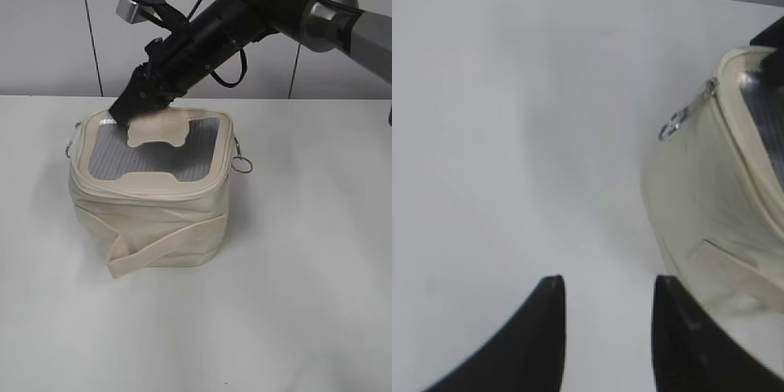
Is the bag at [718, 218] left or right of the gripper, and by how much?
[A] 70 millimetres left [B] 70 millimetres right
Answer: [B] 70 millimetres right
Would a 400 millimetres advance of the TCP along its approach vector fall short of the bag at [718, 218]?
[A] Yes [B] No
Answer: [B] No
